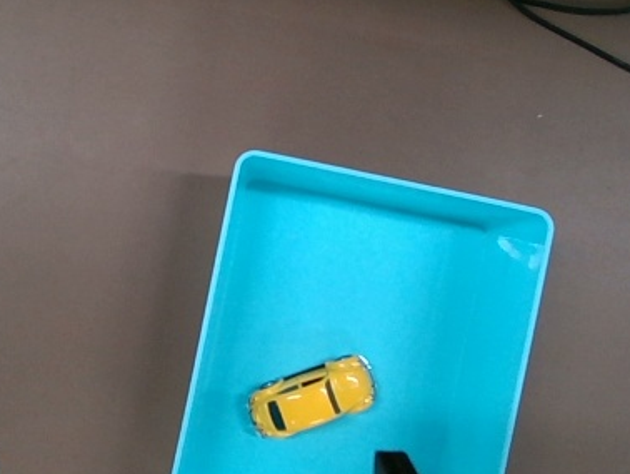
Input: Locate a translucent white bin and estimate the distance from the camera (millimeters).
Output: translucent white bin not visible
Input: Can the camera see the bin right now? (yes/no)
Output: yes
